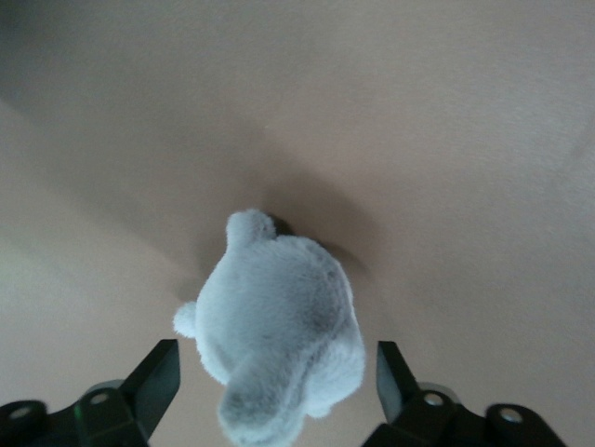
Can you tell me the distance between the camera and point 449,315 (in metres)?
0.194

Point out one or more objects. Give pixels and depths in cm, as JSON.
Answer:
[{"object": "grey plush", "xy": [279, 317], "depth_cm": 14.2}]

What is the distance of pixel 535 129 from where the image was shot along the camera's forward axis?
0.496ft

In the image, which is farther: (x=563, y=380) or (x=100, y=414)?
(x=563, y=380)

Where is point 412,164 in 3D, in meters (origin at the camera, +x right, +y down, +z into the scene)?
(0.052, -0.029, 0.167)

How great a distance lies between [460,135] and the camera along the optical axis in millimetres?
158

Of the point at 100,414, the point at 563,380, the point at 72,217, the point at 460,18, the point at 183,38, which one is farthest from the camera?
the point at 72,217

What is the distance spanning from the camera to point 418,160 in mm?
166

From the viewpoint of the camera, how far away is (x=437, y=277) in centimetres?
18.6

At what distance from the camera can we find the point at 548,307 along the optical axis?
0.180 meters

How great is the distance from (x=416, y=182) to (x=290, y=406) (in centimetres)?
11.1

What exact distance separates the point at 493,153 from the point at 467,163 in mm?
11

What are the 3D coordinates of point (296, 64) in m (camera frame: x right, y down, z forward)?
(-0.002, -0.073, 0.162)

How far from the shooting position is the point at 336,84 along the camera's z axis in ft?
0.529

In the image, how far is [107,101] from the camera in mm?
189

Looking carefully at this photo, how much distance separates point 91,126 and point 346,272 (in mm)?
161

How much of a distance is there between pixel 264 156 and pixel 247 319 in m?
0.082
